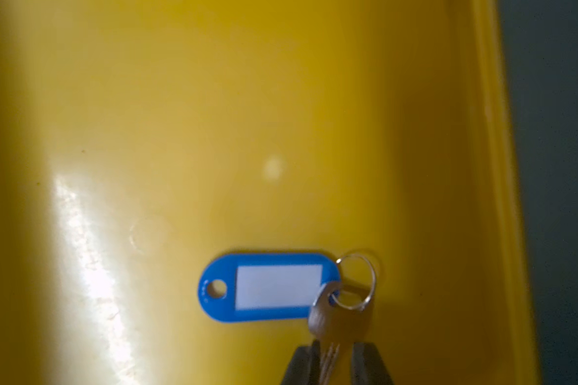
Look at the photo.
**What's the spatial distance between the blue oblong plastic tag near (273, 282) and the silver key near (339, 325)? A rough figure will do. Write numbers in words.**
one inch

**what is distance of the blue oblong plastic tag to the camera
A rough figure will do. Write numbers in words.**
five inches

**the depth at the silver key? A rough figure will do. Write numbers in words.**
five inches

